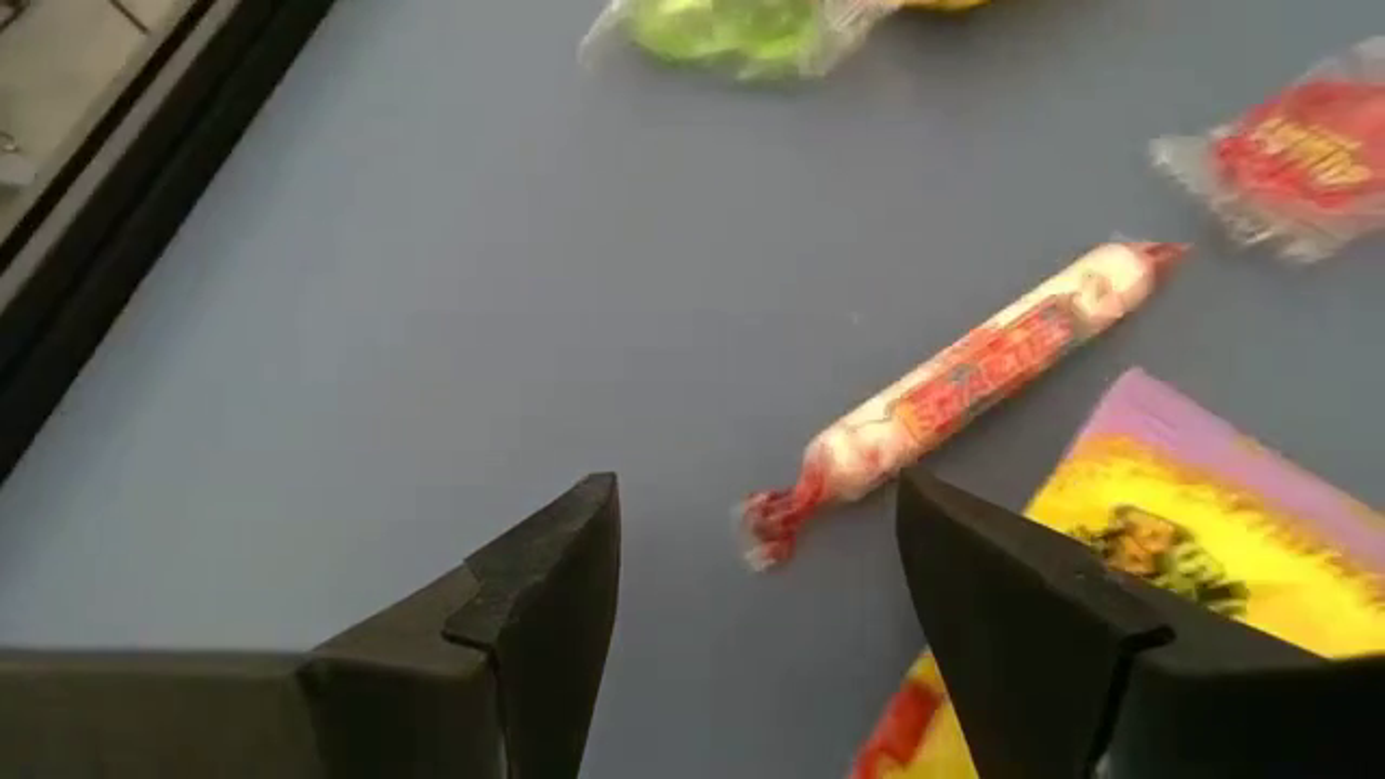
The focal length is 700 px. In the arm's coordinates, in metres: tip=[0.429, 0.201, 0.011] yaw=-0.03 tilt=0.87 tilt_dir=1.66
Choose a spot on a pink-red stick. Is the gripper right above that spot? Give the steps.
Pink-red stick: at (974, 371)
Going straight down, the gripper lands at: (765, 529)
Offset right in the image ≈ 0.035 m
Offset up in the image ≈ 0.022 m
Image right, in the arm's axes = (cos(yaw), sin(yaw)) = (cos(-0.03), sin(-0.03)) = (1.000, -0.030)
Image up, in the arm's axes = (-sin(yaw), cos(yaw)) = (0.030, 1.000)
Move = offset right · image right + offset up · image up = 0.035 · (1.000, -0.030) + 0.022 · (0.030, 1.000) = (0.036, 0.021) m
Target = tip + move = (0.429, 0.201) + (0.036, 0.021) = (0.465, 0.222) m
Length of the move = √(0.036² + 0.021²) = 0.042 m
Lined up (within 0.02 m)? 0.042 ≥ 0.02, so no
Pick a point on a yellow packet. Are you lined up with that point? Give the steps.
Yellow packet: at (1158, 550)
Going straight down, the gripper lands at: (765, 529)
Offset right in the image ≈ 0.055 m
Offset up in the image ≈ -0.008 m
Image right, in the arm's axes = (cos(yaw), sin(yaw)) = (cos(-0.03), sin(-0.03)) = (1.000, -0.030)
Image up, in the arm's axes = (-sin(yaw), cos(yaw)) = (0.030, 1.000)
Move = offset right · image right + offset up · image up = 0.055 · (1.000, -0.030) + (-0.008) · (0.030, 1.000) = (0.055, -0.010) m
Target = tip + move = (0.429, 0.201) + (0.055, -0.010) = (0.484, 0.191) m
Length of the move = √(0.055² + (-0.010)²) = 0.056 m
Lined up (within 0.02 m)? 0.056 ≥ 0.02, so no
